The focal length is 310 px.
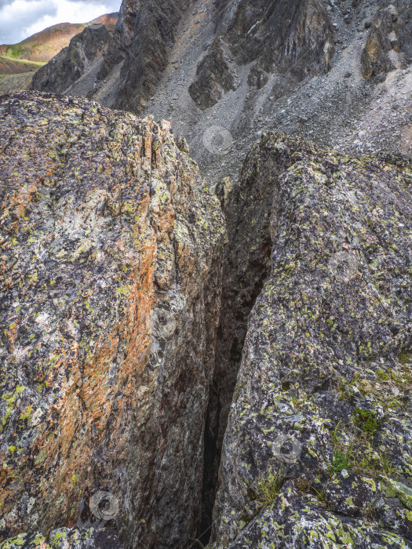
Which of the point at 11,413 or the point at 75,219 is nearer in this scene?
the point at 11,413

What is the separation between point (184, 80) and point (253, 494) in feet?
230

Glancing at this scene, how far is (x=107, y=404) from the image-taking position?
243 inches

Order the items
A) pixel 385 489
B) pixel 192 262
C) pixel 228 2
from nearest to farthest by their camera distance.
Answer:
pixel 385 489
pixel 192 262
pixel 228 2

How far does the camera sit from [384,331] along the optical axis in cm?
666

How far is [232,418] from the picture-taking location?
606 cm

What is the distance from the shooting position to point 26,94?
28.3ft

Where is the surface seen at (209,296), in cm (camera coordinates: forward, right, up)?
(1048, 13, -74)

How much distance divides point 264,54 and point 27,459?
2484 inches

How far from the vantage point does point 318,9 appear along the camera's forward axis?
44.7 meters

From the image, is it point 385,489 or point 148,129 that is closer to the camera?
point 385,489

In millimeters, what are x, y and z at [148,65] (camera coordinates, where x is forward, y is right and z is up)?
(63094, -11804, 43091)

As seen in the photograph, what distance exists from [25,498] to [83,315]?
2962 mm

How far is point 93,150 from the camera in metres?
7.82

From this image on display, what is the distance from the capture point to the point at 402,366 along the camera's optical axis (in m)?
6.34

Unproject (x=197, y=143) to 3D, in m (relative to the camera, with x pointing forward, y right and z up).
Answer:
(50.22, -1.42, 21.56)

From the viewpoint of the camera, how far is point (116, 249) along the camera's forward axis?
6797mm

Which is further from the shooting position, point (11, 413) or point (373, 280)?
point (373, 280)

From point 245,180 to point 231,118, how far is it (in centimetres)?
4442

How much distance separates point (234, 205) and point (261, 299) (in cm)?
644

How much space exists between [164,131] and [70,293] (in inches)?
268

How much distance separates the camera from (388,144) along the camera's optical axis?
31844mm

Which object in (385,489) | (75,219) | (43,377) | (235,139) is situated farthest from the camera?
(235,139)
